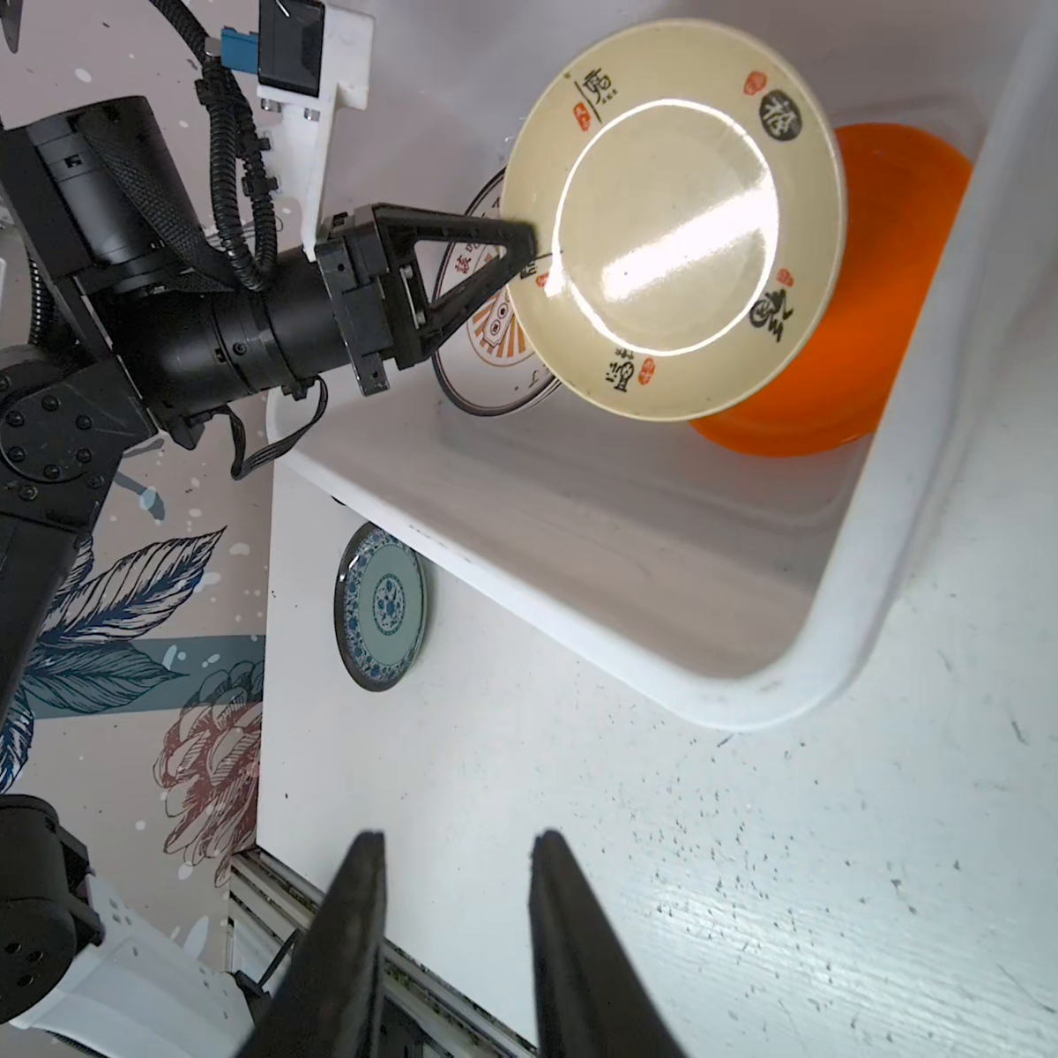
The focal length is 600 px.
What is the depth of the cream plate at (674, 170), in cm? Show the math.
Actual size ≈ 13.1 cm
Edge pixels: (537, 231), (844, 206)
Apparent size = √((844 − 537)² + (231 − 206)²) = 308 px
Depth = focal length × actual size / apparent size = 600 × 13.1 / 308 = 25.5 cm
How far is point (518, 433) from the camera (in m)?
0.456
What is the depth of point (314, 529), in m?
0.699
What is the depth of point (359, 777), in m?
0.584
